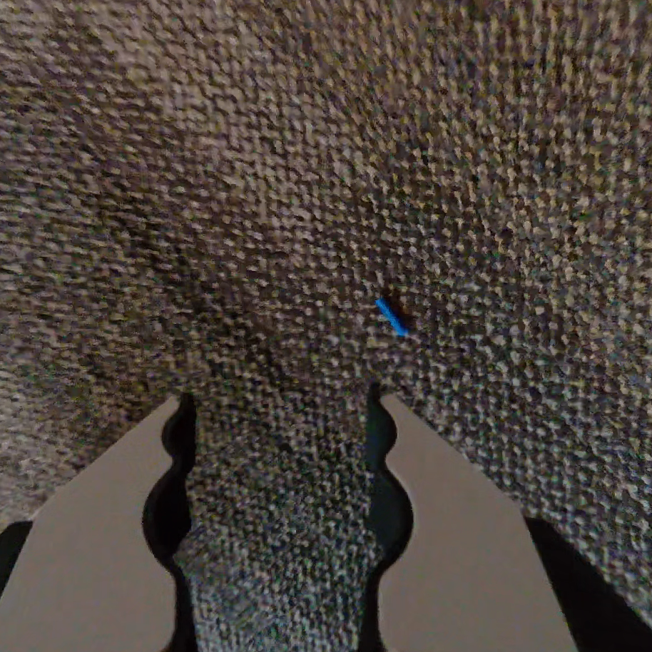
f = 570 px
Please estimate how far point x=68, y=613 lies from point x=265, y=232.
A: 0.032 meters
B: 0.067 meters
C: 0.291 meters
D: 0.139 meters
C
From the camera's point of view, how much farther is point x=517, y=72 than point x=68, y=613?
A: 0.400 meters
B: 0.249 meters
B
Measure how far point x=650, y=113 and point x=492, y=150 are from each other.
A: 0.117 meters
B: 0.068 meters
C: 0.200 meters
B
